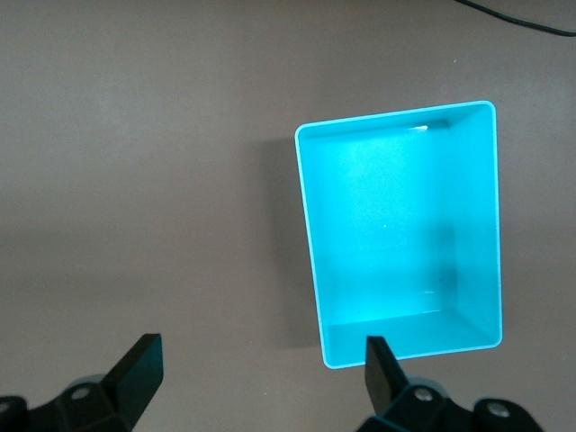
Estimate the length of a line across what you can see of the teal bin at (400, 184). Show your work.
Real size ~ 25.0 cm
Opposite edges: (309, 247), (498, 223)
Size in the image = sqrt((498 - 309)**2 + (247 - 223)**2) = 191 px
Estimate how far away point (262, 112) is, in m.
0.498
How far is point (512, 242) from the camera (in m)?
0.533
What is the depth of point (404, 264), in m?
0.533
